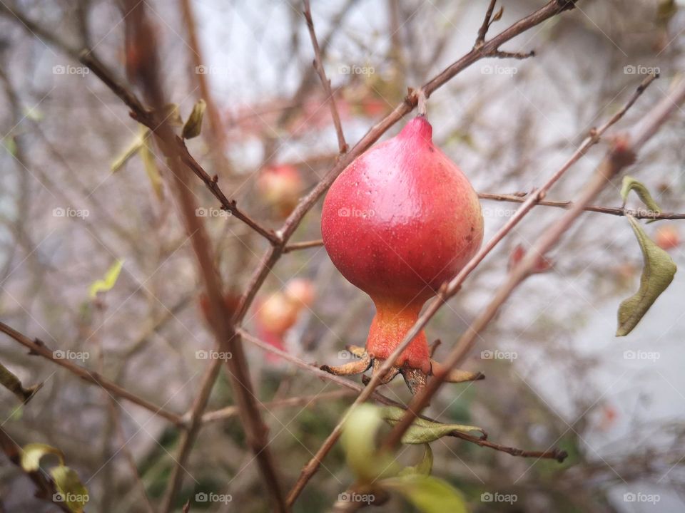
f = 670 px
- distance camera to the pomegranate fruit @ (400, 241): 6.2 inches
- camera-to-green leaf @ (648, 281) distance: 6.6 inches
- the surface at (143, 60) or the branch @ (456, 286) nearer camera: The surface at (143, 60)
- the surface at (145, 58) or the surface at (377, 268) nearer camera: The surface at (145, 58)
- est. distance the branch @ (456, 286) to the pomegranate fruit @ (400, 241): 0.8 inches
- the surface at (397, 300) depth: 6.9 inches
